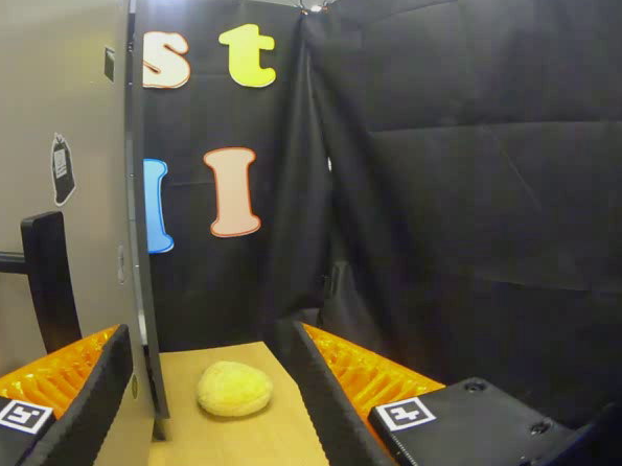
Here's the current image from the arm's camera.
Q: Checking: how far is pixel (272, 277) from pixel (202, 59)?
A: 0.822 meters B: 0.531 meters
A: A
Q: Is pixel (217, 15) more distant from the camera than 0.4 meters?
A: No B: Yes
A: B
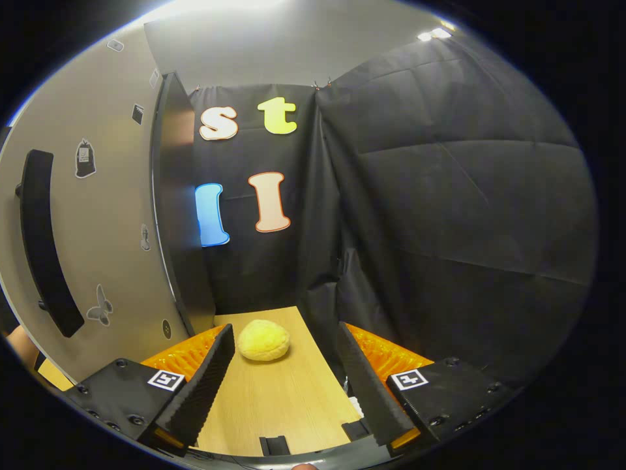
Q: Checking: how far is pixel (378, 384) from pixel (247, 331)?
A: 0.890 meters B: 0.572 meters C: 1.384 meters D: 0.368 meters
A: B
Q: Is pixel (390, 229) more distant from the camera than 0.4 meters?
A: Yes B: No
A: A
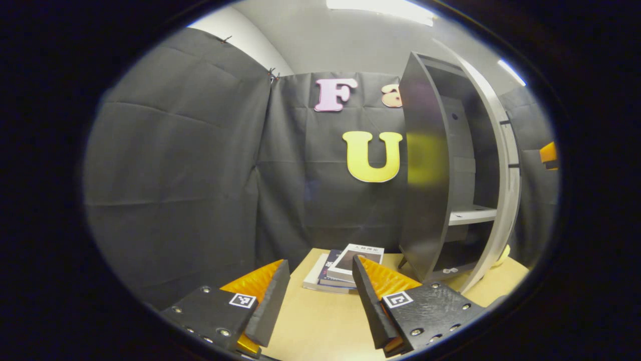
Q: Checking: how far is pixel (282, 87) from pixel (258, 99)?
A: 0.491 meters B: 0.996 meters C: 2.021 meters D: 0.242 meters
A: D
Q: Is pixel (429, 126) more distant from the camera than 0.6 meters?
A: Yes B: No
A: B
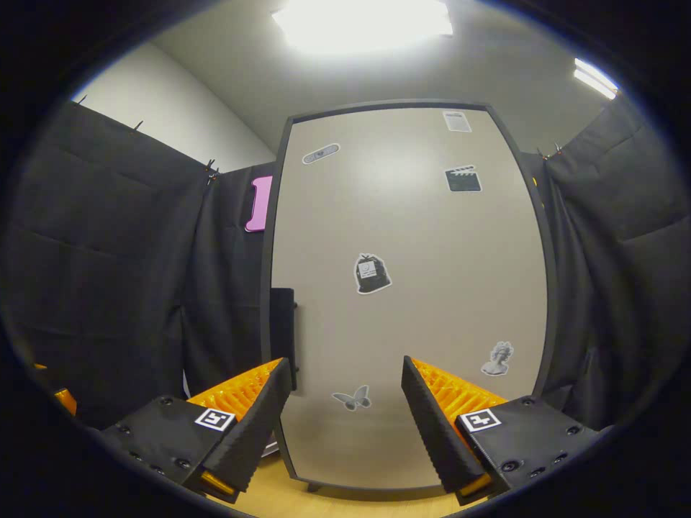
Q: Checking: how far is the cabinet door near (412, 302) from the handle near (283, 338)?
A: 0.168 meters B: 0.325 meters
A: A
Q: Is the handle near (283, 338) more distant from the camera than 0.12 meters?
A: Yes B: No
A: A
